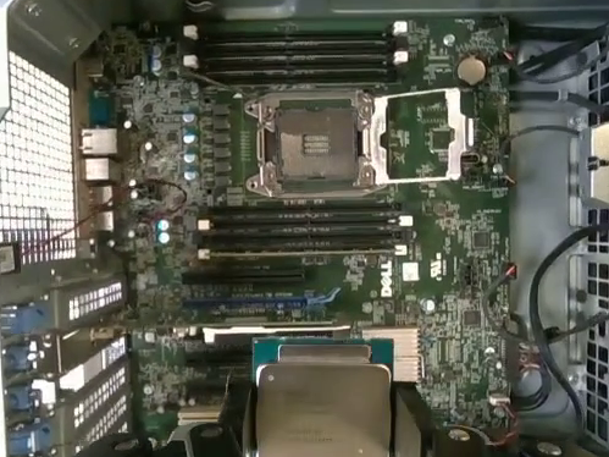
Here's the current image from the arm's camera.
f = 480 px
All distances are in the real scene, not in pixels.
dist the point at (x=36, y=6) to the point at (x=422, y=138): 257 millimetres.
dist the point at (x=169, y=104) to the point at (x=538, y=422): 369 millimetres.
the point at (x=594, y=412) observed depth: 362 millimetres.
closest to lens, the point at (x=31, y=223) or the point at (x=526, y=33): The point at (x=31, y=223).
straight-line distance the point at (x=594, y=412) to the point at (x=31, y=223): 408 millimetres.
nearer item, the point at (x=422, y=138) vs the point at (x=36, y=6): The point at (x=36, y=6).
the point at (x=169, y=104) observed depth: 352 millimetres.
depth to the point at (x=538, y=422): 371 millimetres.
